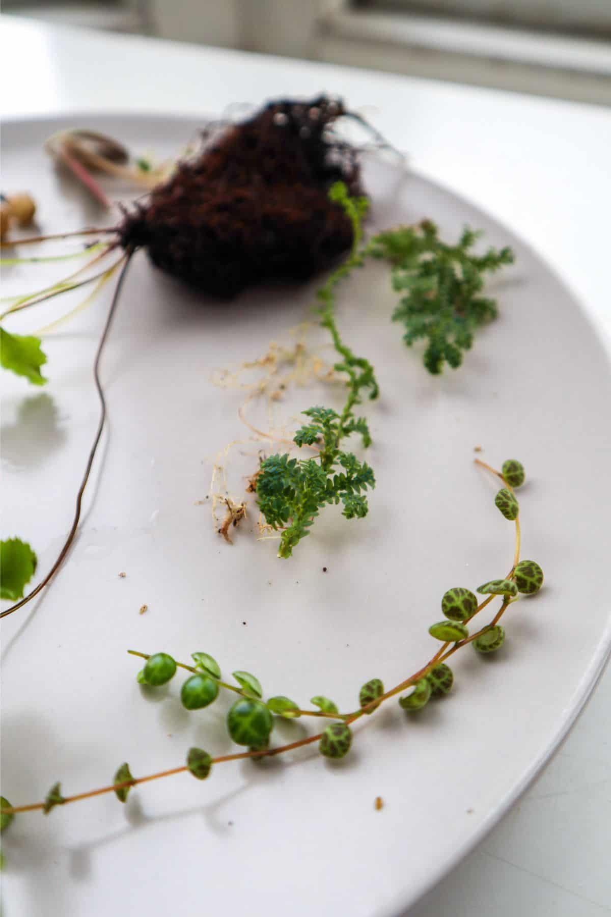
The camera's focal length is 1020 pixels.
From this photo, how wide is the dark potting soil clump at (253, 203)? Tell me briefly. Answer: Somewhere near 4.4 cm.
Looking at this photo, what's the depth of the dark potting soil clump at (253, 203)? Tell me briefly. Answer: The camera is 25.6 cm from the dark potting soil clump at (253, 203).
